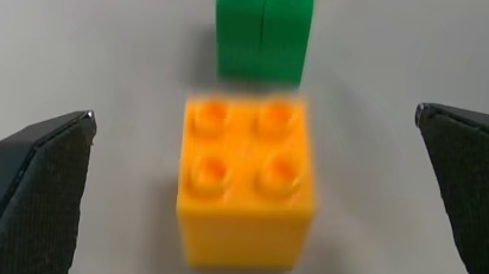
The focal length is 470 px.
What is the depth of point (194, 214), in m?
0.104
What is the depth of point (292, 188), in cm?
10.1
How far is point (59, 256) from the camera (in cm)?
7.7
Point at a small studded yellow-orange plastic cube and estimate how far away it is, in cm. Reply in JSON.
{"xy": [246, 201], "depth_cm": 10.3}
